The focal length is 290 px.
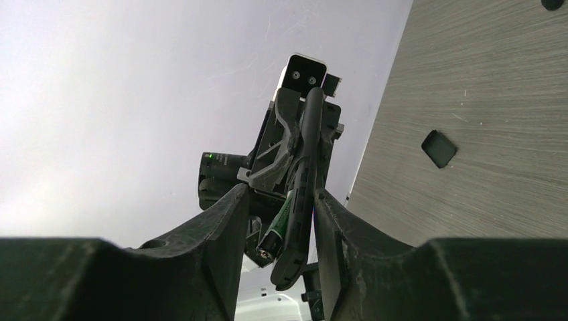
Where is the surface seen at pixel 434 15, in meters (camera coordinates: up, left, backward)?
(0.294, -0.299, -0.578)

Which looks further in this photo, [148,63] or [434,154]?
[148,63]

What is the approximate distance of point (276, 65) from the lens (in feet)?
2.31

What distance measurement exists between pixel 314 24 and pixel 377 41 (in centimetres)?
17.4

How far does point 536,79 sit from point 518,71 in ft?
0.10

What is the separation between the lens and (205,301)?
2.92 inches

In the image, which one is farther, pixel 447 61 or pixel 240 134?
pixel 240 134

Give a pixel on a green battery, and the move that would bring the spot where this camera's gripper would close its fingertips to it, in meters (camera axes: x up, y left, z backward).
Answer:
[285, 217], offset (-0.010, -0.003, 0.007)

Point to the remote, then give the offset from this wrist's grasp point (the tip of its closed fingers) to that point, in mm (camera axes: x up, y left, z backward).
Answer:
(307, 168), offset (13, -15, -12)

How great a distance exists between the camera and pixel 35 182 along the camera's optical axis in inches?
25.33

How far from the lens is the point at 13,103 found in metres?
0.61

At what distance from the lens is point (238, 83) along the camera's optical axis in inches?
27.31

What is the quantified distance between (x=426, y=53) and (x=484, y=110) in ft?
0.71

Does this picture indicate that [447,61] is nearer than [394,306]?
No

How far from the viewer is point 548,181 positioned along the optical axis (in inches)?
12.29

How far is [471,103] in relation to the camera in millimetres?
437

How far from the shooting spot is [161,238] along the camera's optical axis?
0.08m

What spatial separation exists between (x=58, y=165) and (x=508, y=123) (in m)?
0.85

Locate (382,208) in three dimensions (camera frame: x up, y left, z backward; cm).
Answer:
(-9.6, -19.5, -58.4)
